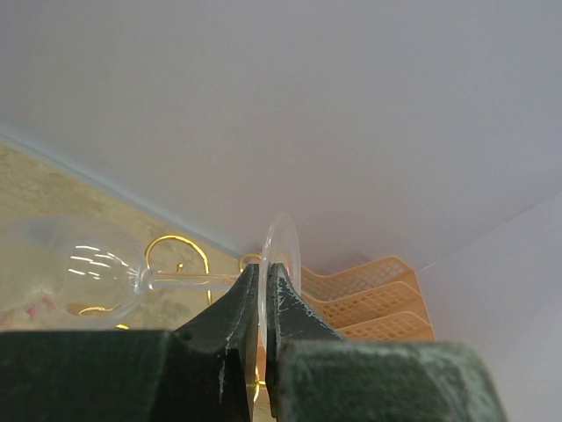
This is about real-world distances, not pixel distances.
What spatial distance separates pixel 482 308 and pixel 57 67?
979 millimetres

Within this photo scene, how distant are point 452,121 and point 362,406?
0.722 meters

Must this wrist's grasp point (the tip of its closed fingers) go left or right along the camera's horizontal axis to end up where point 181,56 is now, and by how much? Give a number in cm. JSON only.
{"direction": "left", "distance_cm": 16.2}

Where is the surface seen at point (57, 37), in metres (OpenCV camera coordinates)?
(-0.356, -0.275, 0.526)

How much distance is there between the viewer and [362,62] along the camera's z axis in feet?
1.875

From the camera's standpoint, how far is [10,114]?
0.606 m

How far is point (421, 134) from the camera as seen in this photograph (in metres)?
0.670

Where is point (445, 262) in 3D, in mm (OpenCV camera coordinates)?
(430, 130, 912)

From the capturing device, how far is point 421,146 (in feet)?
2.256

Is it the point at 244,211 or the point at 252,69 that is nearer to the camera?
the point at 252,69

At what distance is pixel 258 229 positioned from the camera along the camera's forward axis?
0.829m

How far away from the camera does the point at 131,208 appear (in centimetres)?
71.6

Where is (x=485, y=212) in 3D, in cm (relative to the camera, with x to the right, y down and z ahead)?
(48.3, -0.4, 81.9)

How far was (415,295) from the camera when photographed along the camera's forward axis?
0.789 meters

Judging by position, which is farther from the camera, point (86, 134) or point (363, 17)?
point (86, 134)

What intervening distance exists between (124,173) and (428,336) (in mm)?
722

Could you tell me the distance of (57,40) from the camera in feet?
1.740

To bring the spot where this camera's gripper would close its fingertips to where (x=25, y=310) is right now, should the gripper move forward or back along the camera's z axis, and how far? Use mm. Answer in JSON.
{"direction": "forward", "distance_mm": 251}

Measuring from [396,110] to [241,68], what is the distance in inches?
11.46

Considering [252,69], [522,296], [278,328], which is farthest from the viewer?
[522,296]

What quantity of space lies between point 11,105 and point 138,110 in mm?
218

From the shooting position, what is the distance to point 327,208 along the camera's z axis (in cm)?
79.1

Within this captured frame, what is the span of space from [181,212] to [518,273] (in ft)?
2.550

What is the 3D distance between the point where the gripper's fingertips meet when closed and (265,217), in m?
0.656

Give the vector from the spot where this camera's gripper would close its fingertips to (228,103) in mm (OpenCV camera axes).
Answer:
(-94, -223, 463)

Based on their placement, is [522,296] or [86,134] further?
[522,296]

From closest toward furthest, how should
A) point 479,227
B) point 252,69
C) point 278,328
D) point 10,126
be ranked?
point 278,328
point 252,69
point 10,126
point 479,227
